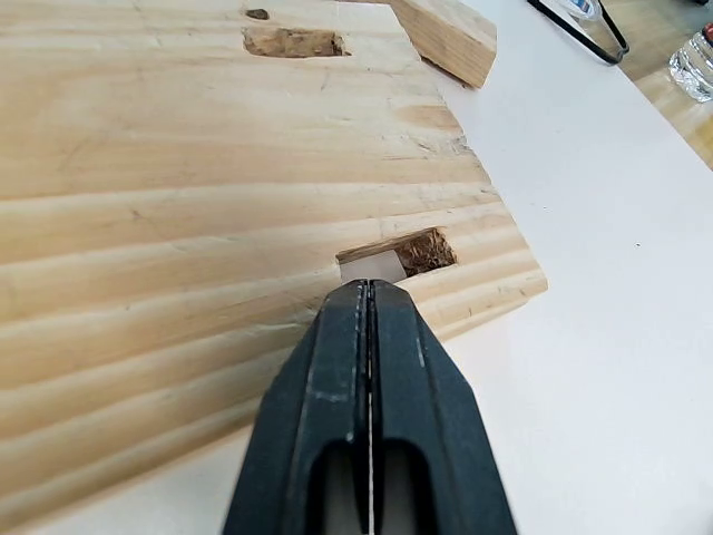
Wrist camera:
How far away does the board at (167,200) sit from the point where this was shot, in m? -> ~0.093 m
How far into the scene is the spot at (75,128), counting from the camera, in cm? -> ~9.3 cm
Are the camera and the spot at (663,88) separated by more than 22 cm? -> Yes
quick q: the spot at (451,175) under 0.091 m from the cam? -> No
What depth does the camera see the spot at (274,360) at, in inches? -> ~3.4 in
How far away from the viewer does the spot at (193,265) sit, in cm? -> ~8.9 cm
